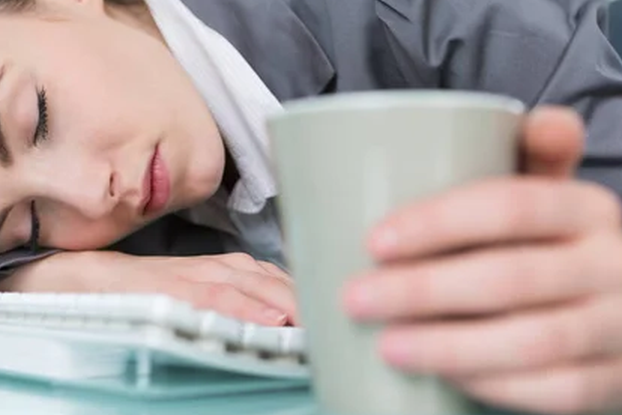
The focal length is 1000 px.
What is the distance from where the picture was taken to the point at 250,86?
879 mm

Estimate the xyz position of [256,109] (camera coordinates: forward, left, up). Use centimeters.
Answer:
(89, 5, 9)

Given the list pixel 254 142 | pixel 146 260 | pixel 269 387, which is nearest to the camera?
pixel 269 387

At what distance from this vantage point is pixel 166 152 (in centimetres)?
85

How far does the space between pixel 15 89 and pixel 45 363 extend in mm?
312

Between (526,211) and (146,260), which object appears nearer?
(526,211)

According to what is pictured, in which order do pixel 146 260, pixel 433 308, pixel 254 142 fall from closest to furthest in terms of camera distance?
pixel 433 308 < pixel 146 260 < pixel 254 142

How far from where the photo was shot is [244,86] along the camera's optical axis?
34.7 inches

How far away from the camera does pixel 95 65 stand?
84 cm

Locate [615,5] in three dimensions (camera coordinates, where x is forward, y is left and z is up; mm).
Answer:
(1222, -370, 246)

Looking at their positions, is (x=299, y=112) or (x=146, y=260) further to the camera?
(x=146, y=260)

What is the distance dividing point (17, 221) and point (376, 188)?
563mm

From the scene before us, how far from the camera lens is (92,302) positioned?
1.62 ft

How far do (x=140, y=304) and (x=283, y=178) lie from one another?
0.12m

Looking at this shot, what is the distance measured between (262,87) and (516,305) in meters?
0.56

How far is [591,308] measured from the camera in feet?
1.18

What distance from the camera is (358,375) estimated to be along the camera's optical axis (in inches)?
14.5

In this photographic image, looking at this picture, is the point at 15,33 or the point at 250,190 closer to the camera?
the point at 15,33

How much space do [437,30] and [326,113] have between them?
1.57ft

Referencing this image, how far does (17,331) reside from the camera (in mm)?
549

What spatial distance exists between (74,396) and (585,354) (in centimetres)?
29

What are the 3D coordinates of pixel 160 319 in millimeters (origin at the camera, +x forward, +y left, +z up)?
(446, 68, -50)

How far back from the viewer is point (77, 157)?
31.1 inches
